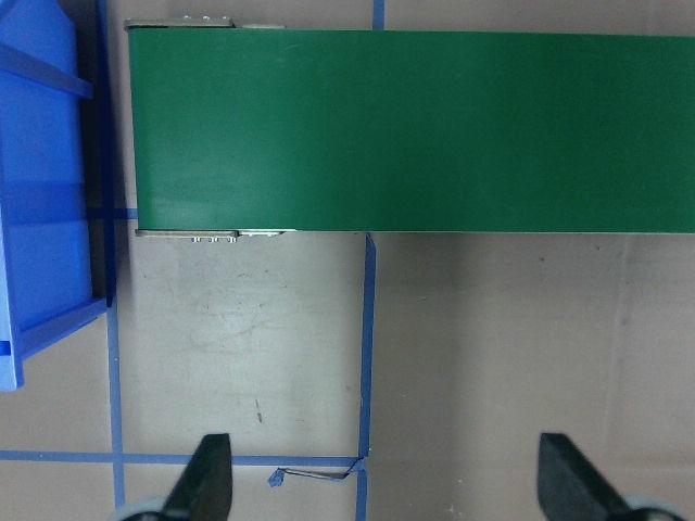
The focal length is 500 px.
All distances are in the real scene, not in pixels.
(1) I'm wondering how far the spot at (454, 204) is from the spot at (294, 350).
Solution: 0.206 metres
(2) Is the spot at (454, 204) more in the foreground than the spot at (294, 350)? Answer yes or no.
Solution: Yes
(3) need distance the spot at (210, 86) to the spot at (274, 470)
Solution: 0.360 metres
